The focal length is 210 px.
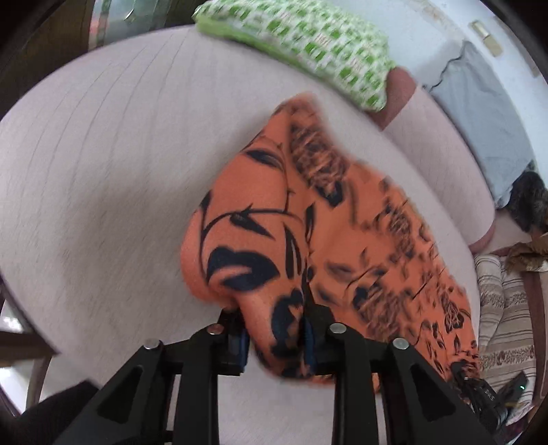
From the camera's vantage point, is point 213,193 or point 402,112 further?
point 402,112

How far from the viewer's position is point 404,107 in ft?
1.480

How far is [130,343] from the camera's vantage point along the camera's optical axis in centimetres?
10.3

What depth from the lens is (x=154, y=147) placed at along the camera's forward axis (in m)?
0.163

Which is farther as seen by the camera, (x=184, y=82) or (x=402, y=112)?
(x=402, y=112)

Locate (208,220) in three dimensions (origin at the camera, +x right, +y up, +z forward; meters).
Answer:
(-0.028, 0.007, 0.090)

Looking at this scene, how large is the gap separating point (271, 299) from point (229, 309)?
2.4 centimetres

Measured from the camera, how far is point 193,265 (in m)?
0.085

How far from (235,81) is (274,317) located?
34.1 centimetres

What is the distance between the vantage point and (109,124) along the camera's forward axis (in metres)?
0.145

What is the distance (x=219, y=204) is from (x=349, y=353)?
0.270 ft

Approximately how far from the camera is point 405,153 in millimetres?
534

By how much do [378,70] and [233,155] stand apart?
17.43 inches

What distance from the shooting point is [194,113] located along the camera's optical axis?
0.200 metres

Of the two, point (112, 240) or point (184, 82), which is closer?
point (112, 240)

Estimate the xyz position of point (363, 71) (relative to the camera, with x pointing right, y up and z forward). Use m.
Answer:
(0.210, 0.379, 0.338)

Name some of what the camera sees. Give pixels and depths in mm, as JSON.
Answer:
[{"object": "pale wood-grain table", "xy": [102, 171], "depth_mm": 131}]

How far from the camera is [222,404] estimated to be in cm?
11.9
